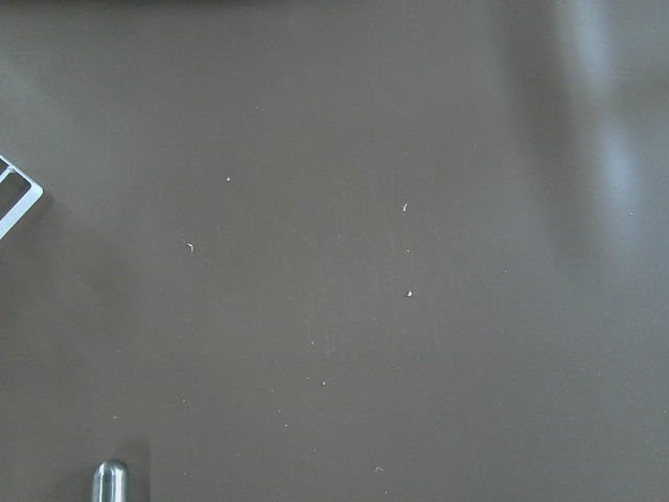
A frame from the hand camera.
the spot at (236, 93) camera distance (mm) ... 415
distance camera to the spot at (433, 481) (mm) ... 360
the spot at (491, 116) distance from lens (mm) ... 420
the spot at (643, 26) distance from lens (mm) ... 445
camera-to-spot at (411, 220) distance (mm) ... 399
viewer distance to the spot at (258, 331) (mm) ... 376
